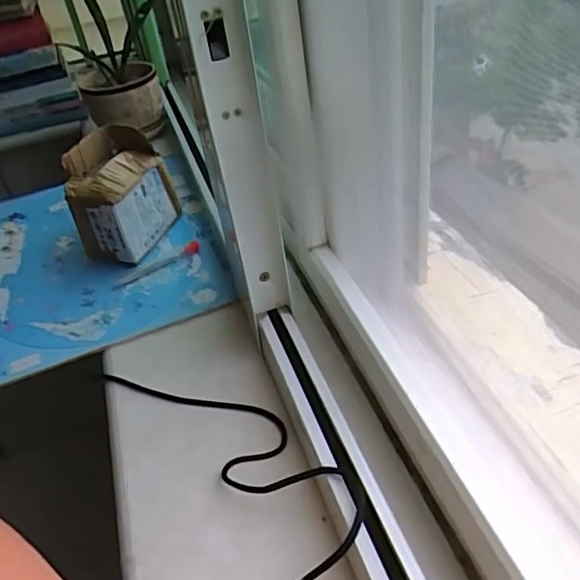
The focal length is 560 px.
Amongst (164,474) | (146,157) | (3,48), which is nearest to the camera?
(164,474)

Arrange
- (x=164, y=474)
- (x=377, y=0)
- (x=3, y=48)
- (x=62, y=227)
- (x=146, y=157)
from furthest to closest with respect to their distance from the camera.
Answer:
(x=3, y=48)
(x=62, y=227)
(x=146, y=157)
(x=164, y=474)
(x=377, y=0)

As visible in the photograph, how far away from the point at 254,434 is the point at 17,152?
2.653 ft

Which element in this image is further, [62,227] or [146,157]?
[62,227]

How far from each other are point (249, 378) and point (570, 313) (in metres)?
0.40

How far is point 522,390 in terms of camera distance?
487 millimetres

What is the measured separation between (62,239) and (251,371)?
1.187 feet

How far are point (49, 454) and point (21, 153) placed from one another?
760mm

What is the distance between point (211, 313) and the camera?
0.58m

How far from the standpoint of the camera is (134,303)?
0.61 metres

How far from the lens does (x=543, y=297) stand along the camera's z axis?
2.276 feet

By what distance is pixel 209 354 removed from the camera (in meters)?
0.53

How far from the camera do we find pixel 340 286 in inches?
19.16

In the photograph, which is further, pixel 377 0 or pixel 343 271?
pixel 343 271

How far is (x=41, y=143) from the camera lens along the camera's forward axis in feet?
3.33

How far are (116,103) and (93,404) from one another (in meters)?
0.80

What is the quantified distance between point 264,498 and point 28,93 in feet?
2.90

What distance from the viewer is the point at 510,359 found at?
51.8 cm

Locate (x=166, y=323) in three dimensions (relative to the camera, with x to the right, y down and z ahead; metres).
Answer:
(-0.130, 0.035, 0.587)

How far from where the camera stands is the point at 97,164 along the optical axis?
2.166ft

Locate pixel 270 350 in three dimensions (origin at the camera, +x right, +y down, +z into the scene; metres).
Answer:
(-0.018, 0.055, 0.506)

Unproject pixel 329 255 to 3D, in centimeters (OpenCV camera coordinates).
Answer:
(3.6, -3.1, 50.6)

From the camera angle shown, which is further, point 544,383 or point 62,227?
point 62,227
